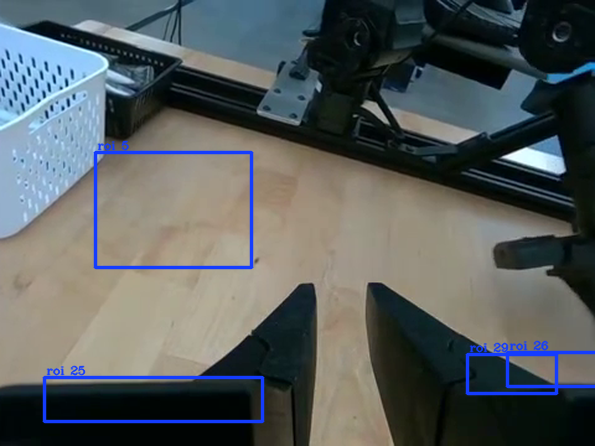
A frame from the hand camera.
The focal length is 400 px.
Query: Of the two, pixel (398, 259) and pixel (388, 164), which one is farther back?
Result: pixel (388, 164)
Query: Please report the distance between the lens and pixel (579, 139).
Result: about 0.279 metres
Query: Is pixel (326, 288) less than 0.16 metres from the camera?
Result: no
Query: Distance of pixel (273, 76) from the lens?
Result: about 0.563 metres
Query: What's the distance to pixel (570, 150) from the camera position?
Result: about 0.288 metres
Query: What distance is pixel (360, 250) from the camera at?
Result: about 0.337 metres
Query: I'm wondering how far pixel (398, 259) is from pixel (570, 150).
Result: about 0.150 metres
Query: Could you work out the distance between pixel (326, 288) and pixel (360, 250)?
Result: about 0.056 metres
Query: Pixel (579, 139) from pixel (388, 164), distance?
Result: about 0.190 metres
